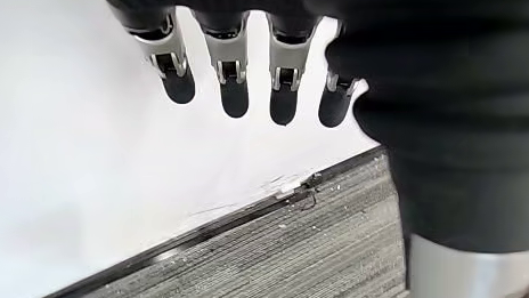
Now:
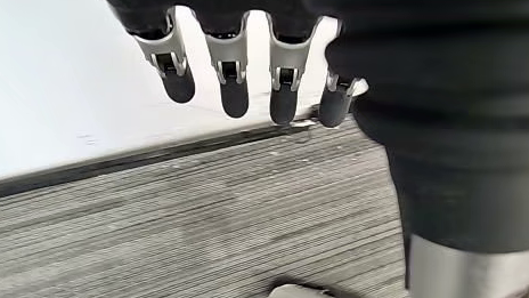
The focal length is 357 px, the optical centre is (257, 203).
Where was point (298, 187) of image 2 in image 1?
[311, 258]
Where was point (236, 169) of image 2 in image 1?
[246, 250]
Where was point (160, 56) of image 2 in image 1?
on the gripper
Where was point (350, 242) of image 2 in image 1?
out of view
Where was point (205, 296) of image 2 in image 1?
out of view
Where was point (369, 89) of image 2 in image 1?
on the gripper
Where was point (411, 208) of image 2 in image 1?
on the gripper
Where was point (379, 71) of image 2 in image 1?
on the gripper
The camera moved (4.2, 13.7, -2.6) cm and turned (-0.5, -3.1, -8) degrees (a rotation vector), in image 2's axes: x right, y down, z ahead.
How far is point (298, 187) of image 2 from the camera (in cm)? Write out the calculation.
Match in image 1: (311, 258)
Lens distortion: small
Corrected for the turn = (311, 258) rotated by (0.5, 3.1, 8) degrees = (323, 264)
Disparity in y = 264 − 187 = 77 px
Pixels from centre = 264 − 203 = 61 px
Depth = (focal length × move down − pixels from centre × move ahead) ÷ disparity = (357 × 13.7 − 61 × (-2.6)) ÷ 77 = (4890.9 − (-158.6)) ÷ 77 = 5049.5 ÷ 77 = 65.6 cm
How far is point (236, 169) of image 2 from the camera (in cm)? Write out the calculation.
Match in image 1: (246, 250)
Lens distortion: small
Corrected for the turn = (246, 250) rotated by (0.5, 3.1, 8) degrees = (259, 246)
Disparity in y = 246 − 169 = 77 px
Pixels from centre = 246 − 203 = 43 px
Depth = (focal length × move down − pixels from centre × move ahead) ÷ disparity = (357 × 13.7 − 43 × (-2.6)) ÷ 77 = (4890.9 − (-111.8)) ÷ 77 = 5002.7 ÷ 77 = 65.0 cm
